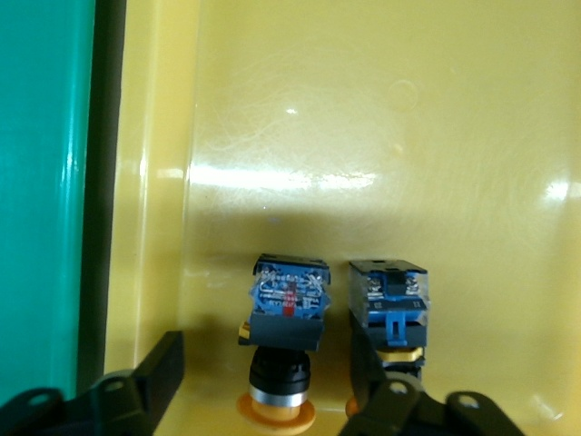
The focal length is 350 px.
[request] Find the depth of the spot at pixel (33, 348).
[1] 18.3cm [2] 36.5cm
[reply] 1
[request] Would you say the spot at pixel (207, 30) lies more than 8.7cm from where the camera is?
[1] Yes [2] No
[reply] 1
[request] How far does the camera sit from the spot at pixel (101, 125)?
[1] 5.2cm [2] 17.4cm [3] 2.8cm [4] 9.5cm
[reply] 2
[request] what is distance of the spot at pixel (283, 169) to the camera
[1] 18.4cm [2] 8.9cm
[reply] 1
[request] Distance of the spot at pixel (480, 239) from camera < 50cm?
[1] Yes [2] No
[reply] 1
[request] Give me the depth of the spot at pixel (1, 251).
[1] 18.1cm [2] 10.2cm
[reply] 1
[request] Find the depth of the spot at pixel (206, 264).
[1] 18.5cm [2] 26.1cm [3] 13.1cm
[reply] 1
